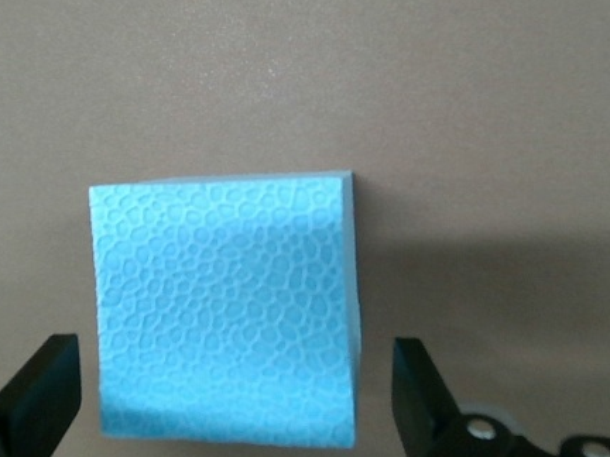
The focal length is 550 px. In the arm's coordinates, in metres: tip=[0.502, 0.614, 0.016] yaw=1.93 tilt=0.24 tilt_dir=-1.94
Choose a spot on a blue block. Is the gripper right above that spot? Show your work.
Blue block: at (232, 339)
Where the gripper would land: (241, 350)
Gap right in the picture ~ 0.008 m
Gap up in the picture ~ 0.015 m
Picture right, in the arm's axes = (cos(yaw), sin(yaw)) = (cos(1.93), sin(1.93)) = (-0.352, 0.936)
Picture up, in the arm's axes = (-sin(yaw), cos(yaw)) = (-0.936, -0.352)
Move = gap right * picture right + gap up * picture up = 0.008 * (-0.352, 0.936) + 0.015 * (-0.936, -0.352) = (-0.017, 0.002) m
Target = tip + move = (0.502, 0.614) + (-0.017, 0.002) = (0.485, 0.616) m
Distance to move = sqrt((-0.017)**2 + 0.002**2) = 0.017 m
Lined up (within 0.02 m)? 0.017 < 0.02, so yes
